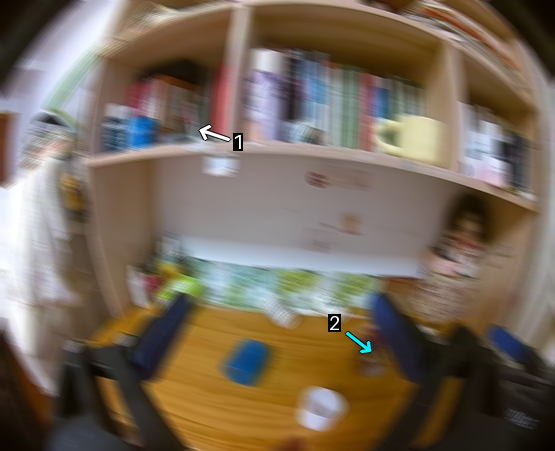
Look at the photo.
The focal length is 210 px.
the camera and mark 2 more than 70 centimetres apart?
No.

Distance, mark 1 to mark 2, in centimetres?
63.9 centimetres.

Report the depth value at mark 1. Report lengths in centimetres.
43.8 centimetres.

